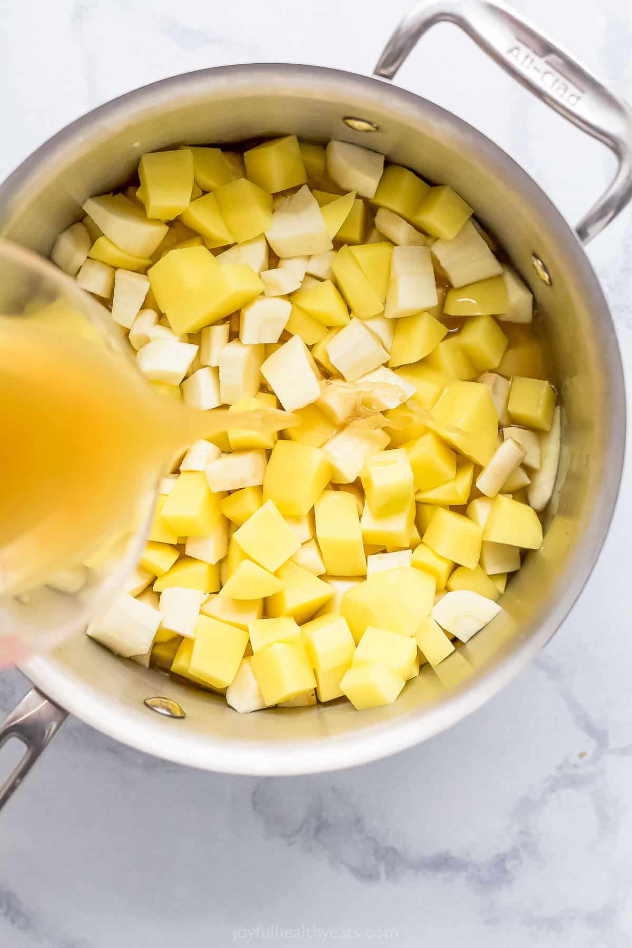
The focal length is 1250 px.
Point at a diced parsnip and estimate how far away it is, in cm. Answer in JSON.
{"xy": [546, 464], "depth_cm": 53.2}
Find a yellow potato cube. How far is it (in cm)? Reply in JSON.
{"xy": [389, 601], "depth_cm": 51.8}
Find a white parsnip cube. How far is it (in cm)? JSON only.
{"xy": [293, 374], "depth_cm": 52.4}
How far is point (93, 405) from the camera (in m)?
0.461
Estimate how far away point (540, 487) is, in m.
0.530
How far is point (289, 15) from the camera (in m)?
0.538
